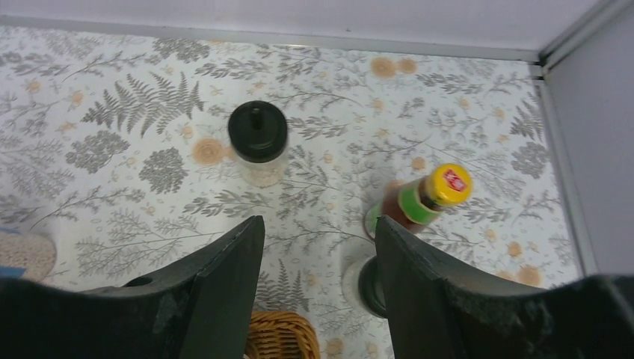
**Question:** How deep is the wicker basket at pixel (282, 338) relative to the fingertips, in the gripper's pointing direction? [millimetres] Roughly is fine.
**Answer:** approx. 15 mm

**Question:** How far is the yellow-capped bottle laterally from where the fingertips are? [millimetres] Roughly is fine.
**Answer:** right 83 mm

**Question:** Compared with the jaws, is the wicker basket on the left or the right?
**Answer:** left

**Question:** What is the depth gap between the gripper fingertips and the yellow-capped bottle, along the approach direction only? [millimetres] Roughly is fine.
**Answer:** approx. 83 mm

